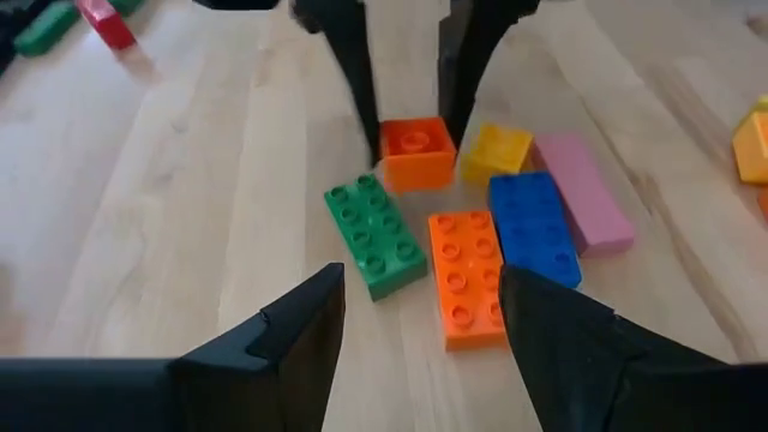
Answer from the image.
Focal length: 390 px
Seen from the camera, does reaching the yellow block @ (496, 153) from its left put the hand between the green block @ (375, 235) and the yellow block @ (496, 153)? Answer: Yes.
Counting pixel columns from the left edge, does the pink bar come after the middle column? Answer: Yes.
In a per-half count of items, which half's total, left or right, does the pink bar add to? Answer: Right.
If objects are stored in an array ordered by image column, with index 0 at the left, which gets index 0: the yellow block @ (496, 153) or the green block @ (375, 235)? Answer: The green block.
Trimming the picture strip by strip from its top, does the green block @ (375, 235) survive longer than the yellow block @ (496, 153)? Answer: Yes.
